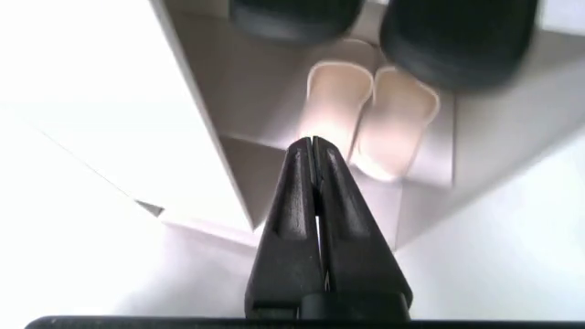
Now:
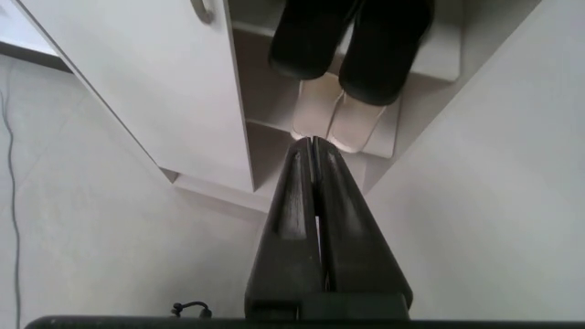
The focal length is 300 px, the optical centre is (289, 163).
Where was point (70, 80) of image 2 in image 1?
hidden
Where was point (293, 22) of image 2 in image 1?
out of view
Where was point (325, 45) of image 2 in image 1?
out of view
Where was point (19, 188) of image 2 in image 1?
out of view
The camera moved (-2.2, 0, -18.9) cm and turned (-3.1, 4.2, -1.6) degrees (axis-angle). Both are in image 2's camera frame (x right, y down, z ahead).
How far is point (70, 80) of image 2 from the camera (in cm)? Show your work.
Match in image 1: hidden, so can't triangulate
Depth ~ 105.7 cm
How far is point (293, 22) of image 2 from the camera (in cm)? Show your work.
Match in image 1: out of view, so can't triangulate
Depth ~ 41.0 cm
